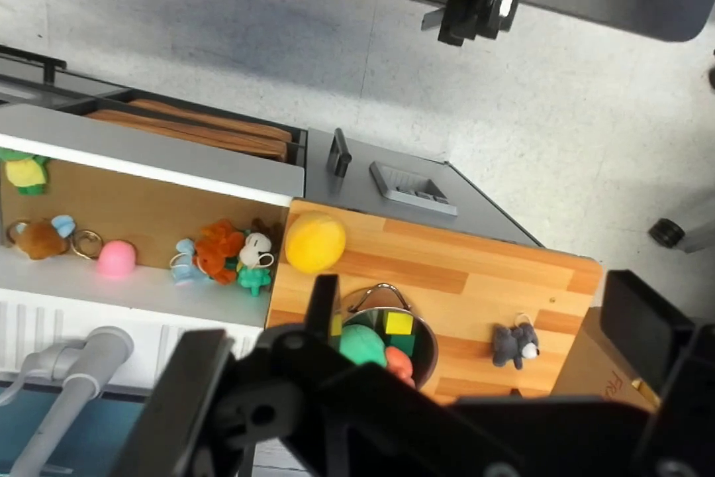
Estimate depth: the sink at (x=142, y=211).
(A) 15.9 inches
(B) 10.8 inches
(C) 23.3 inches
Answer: (C)
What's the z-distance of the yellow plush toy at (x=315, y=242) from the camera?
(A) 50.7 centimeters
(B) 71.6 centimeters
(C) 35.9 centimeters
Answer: (A)
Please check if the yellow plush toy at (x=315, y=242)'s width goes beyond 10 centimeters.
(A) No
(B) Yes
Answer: (A)
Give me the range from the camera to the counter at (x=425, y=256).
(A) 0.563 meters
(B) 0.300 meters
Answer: (A)
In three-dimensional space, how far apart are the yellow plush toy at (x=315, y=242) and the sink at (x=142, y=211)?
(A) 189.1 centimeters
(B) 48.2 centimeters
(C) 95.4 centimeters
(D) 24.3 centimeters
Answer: (D)
